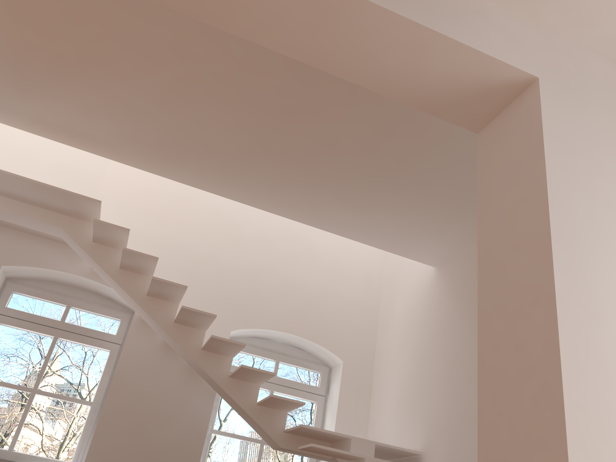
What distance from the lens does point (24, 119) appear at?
4388 millimetres

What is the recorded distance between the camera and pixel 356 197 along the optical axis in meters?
4.60

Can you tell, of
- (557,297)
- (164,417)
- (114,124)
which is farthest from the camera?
(164,417)

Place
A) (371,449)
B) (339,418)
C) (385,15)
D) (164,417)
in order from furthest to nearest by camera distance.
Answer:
(339,418) > (164,417) > (371,449) > (385,15)

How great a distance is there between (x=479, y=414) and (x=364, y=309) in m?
4.05

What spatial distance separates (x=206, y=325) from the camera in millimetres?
4775

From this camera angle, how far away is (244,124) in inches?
158

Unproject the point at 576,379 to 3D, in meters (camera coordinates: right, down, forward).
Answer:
(0.98, 0.54, 1.98)

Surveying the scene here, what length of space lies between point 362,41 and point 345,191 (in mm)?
1954

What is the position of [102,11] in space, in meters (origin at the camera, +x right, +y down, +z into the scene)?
(-1.26, -1.34, 3.30)

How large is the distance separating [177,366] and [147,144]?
7.35 ft

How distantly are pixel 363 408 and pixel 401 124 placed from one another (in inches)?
133

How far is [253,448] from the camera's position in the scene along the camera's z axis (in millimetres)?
7293

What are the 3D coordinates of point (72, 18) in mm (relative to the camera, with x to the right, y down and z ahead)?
(-1477, -1330, 3388)

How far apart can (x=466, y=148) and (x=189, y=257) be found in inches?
129

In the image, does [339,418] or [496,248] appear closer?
[496,248]

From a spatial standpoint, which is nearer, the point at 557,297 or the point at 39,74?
the point at 557,297

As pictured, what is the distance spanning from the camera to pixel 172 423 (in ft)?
16.8

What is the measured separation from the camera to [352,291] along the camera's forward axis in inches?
253

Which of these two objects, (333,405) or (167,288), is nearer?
(167,288)

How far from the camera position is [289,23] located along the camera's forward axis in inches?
105

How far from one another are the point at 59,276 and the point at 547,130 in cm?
475

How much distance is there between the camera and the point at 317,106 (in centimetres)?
372
